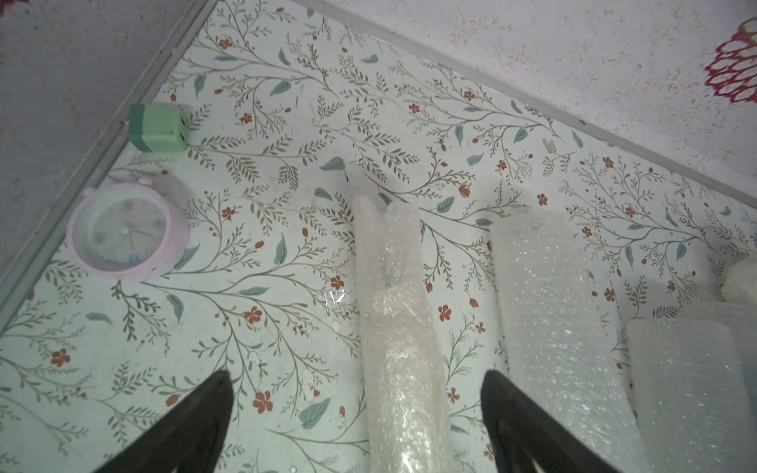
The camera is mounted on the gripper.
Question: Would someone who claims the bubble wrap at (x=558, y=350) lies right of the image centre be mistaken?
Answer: No.

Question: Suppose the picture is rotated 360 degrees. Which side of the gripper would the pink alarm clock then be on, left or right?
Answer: Left.

